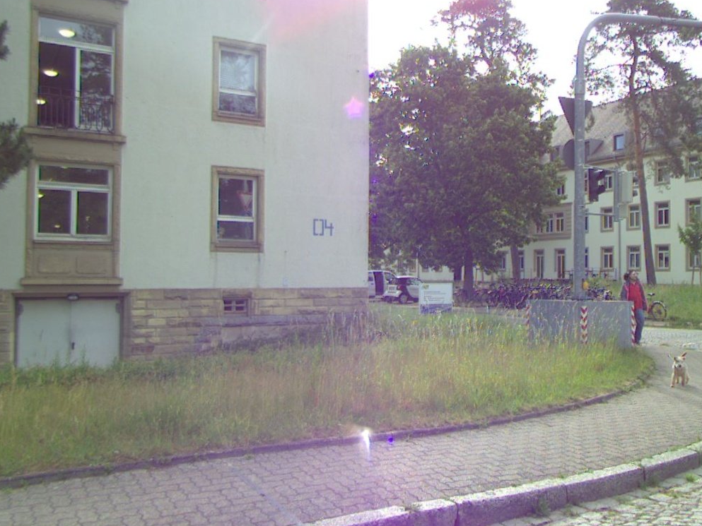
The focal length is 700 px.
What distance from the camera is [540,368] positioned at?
893 cm

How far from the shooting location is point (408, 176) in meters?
32.0

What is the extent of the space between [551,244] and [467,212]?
35.7m

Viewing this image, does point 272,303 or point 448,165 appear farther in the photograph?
point 448,165

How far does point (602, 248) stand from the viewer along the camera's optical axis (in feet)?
212

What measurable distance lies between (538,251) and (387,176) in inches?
1690

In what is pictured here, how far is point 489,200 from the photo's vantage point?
37.4 m

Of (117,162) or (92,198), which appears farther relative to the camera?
(92,198)

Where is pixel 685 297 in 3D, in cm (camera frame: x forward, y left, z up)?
(2642, -1288, -129)

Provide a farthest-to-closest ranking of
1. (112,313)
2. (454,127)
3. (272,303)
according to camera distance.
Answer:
(454,127) > (272,303) > (112,313)

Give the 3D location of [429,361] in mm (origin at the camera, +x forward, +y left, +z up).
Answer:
(8175, -928, -1108)

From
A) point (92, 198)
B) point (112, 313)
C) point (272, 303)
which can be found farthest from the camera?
point (92, 198)

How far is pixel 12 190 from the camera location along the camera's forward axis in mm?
16801

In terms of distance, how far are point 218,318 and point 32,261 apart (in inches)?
190

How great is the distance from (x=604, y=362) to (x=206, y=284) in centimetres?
1175

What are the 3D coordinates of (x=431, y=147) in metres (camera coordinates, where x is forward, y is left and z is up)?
(35.84, -4.19, 5.75)

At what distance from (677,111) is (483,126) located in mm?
19109

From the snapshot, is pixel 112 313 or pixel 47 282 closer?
pixel 47 282

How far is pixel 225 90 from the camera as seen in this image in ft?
64.6

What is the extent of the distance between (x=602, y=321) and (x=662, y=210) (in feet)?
174

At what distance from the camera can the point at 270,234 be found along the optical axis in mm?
19926

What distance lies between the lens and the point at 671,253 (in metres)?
56.9

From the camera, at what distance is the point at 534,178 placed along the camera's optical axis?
3243cm
